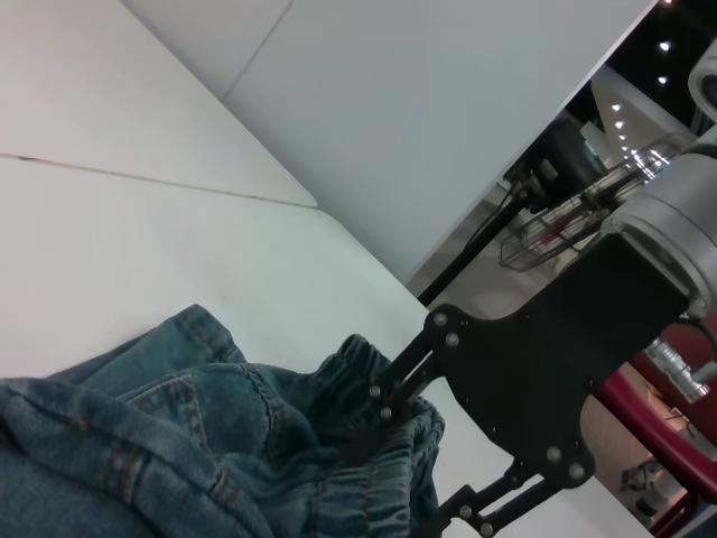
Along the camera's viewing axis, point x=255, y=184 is 31 inches out.
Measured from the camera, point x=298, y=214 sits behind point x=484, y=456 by 8 inches.
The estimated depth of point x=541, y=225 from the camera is 71 inches.
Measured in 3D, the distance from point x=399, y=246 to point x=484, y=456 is 15 inches.
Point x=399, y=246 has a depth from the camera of 37 inches.
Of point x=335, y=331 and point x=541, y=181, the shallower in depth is point x=335, y=331.
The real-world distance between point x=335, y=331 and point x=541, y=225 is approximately 52 inches.
